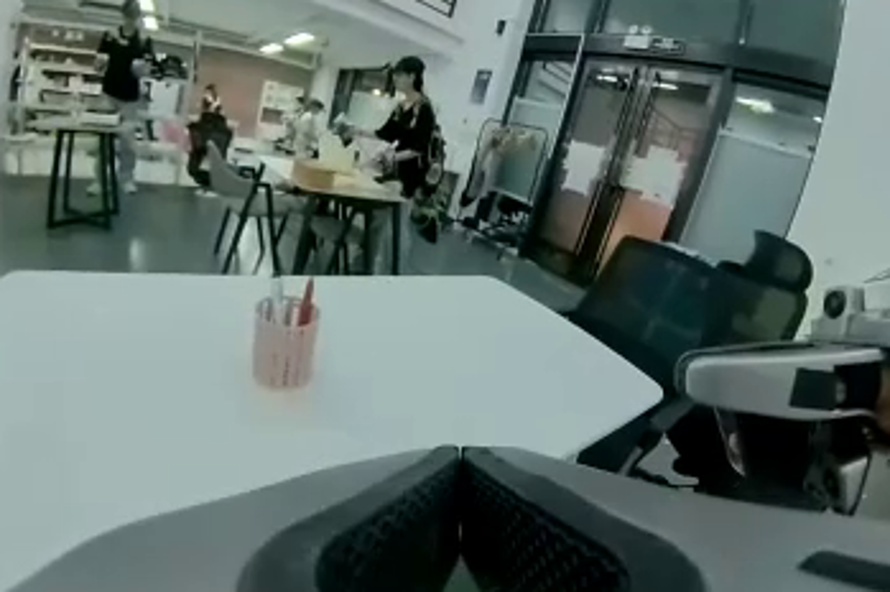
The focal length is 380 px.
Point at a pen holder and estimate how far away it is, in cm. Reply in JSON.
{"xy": [281, 353], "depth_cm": 44.9}
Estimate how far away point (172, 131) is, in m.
3.945
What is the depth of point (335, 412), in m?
0.459
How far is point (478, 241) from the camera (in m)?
4.873
